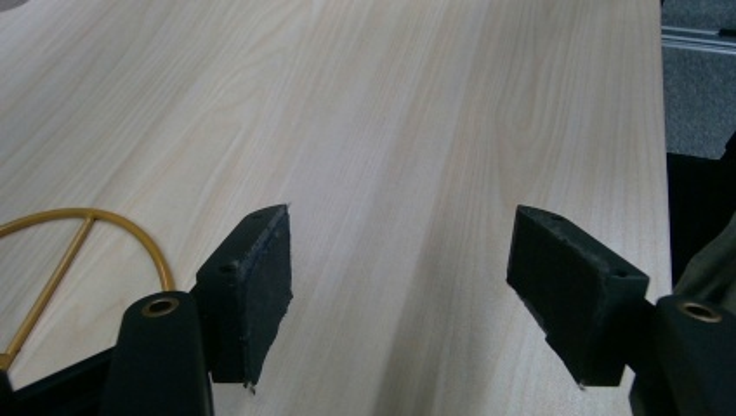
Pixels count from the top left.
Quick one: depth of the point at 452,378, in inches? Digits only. 6.0
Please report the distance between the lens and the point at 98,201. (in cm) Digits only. 21.2
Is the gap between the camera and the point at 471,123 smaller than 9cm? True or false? False.
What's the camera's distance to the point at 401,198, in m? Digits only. 0.195
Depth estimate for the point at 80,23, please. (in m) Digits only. 0.298
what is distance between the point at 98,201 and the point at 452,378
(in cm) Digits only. 21.0
